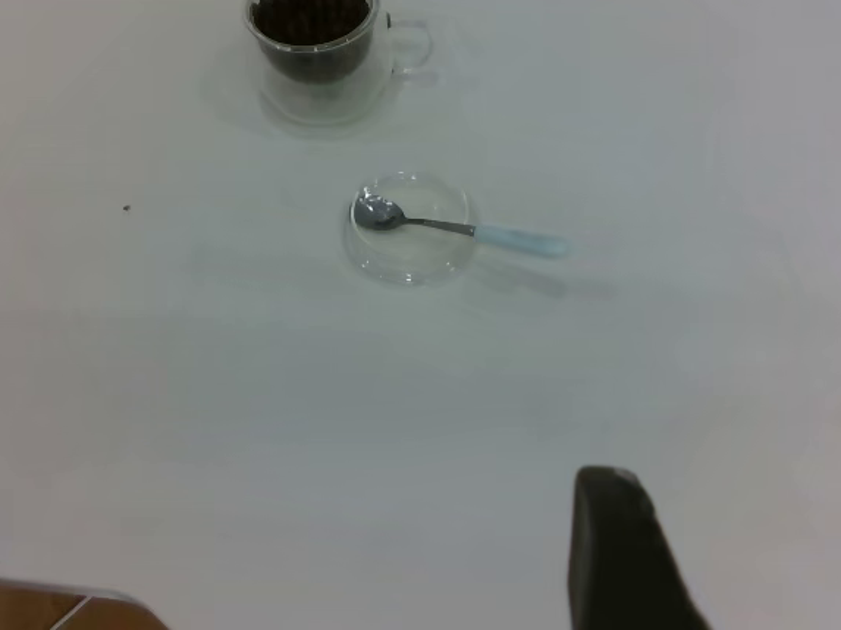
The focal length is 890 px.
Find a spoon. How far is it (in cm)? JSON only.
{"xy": [375, 212], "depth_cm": 56.9}
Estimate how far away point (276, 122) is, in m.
0.620
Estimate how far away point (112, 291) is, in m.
0.552
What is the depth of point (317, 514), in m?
0.474
